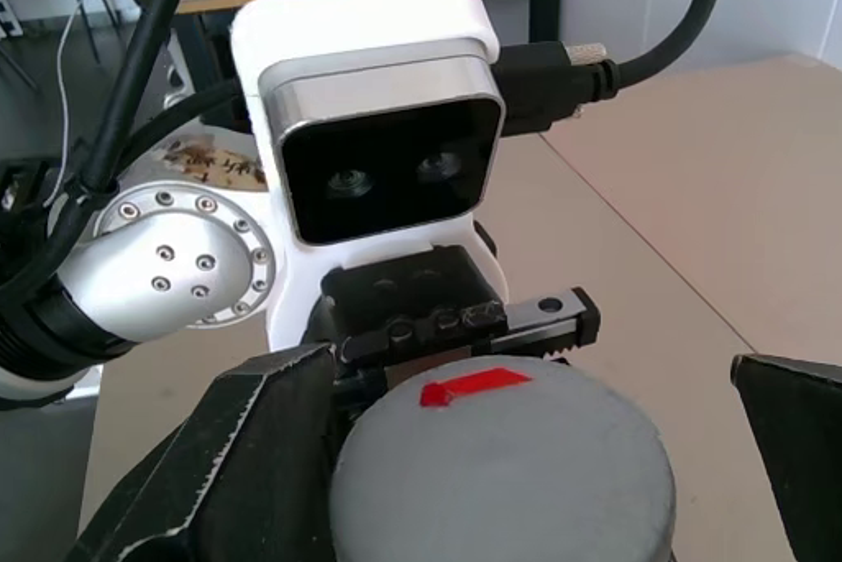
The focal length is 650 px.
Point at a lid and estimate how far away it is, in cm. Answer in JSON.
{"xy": [501, 477], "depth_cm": 8.3}
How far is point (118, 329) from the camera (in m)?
0.20
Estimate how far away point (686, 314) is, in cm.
41.1
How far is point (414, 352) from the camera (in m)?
0.13
